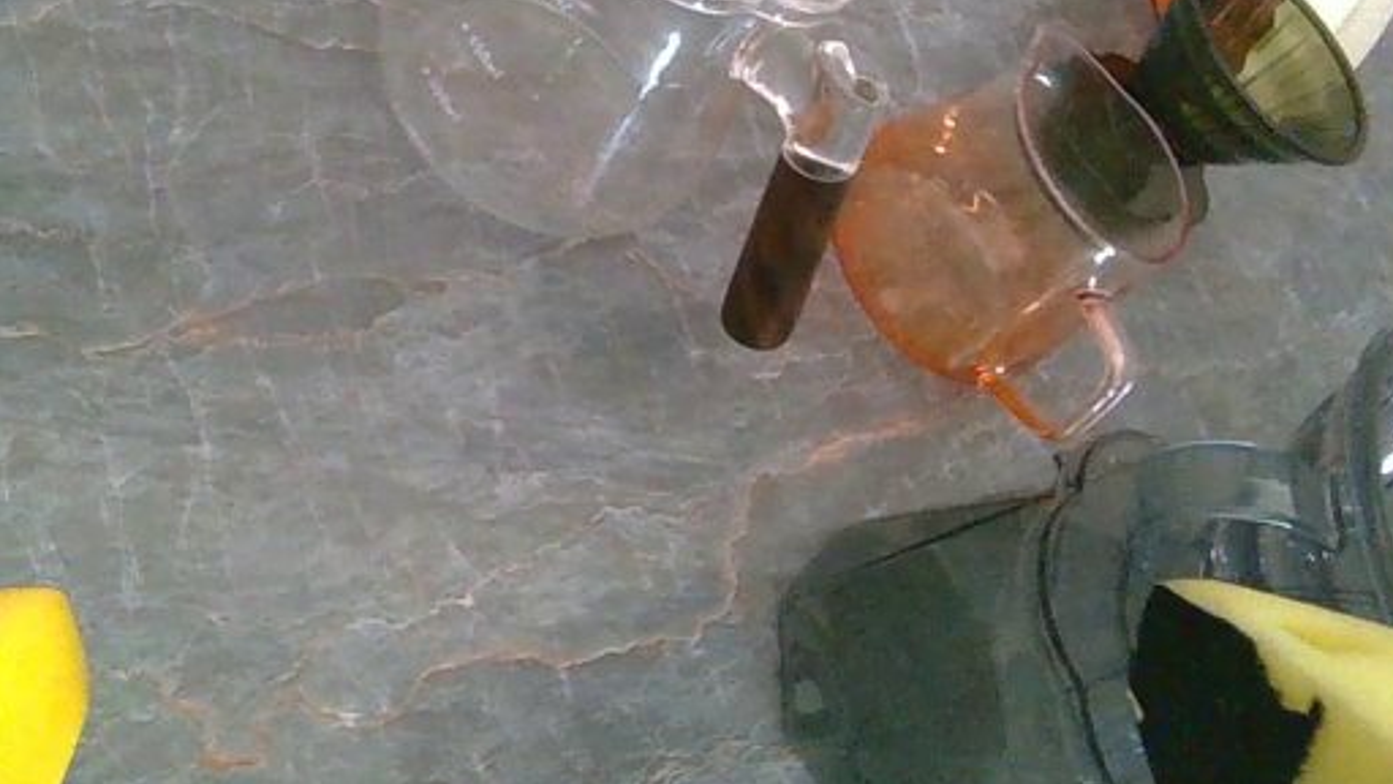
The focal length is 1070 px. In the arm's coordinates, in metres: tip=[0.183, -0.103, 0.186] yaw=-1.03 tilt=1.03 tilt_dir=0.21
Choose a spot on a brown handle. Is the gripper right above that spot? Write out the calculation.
Brown handle: pixel (801, 205)
Spot straight below the gripper: (224, 754)
Offset right in the picture: about 0.113 m
Offset up in the picture: about 0.128 m
Picture right, in the arm's axes = (cos(yaw), sin(yaw)) = (cos(-1.03), sin(-1.03)) = (0.515, -0.857)
Picture up, in the arm's axes = (-sin(yaw), cos(yaw)) = (0.857, 0.515)
Move = offset right * picture right + offset up * picture up = 0.113 * (0.515, -0.857) + 0.128 * (0.857, 0.515) = (0.168, -0.031) m
New position = tip + move = (0.183, -0.103) + (0.168, -0.031) = (0.351, -0.134) m
Distance to move = sqrt(0.168^2 + (-0.031)^2) = 0.171 m
Lined up (within 0.02 m)? 0.171 >= 0.02, so no
